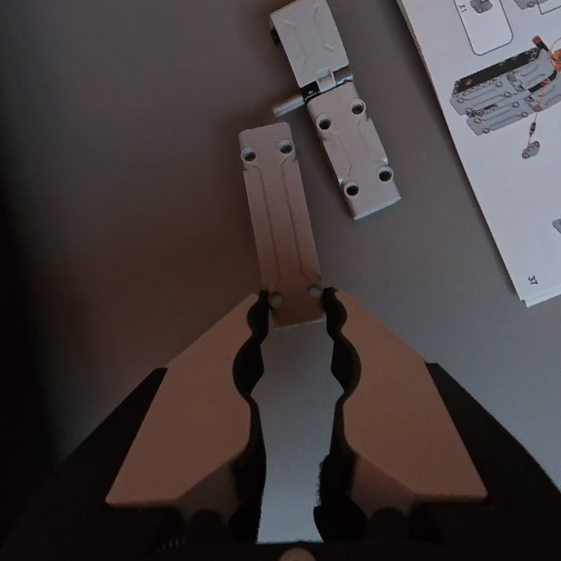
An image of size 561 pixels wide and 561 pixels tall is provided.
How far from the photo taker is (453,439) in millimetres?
68

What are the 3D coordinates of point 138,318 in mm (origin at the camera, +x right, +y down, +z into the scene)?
(-70, 22, 180)

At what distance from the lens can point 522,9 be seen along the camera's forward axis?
170 mm

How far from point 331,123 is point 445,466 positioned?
0.15 metres

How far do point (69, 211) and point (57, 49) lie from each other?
0.286 ft

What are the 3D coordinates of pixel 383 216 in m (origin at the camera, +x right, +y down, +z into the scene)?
(0.049, -0.027, 0.169)

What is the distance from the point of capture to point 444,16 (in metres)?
0.17

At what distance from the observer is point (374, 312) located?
162 mm

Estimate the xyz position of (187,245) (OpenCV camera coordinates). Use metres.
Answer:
(-0.045, -0.014, 0.183)

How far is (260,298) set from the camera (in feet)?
0.41

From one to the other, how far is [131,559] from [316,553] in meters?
0.03

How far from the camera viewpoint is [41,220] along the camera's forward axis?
0.20m

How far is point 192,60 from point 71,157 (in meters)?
0.08

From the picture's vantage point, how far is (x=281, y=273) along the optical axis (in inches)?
5.85

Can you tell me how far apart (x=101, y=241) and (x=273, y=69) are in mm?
121

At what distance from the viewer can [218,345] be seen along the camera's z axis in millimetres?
101

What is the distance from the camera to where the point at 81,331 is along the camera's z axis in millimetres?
183
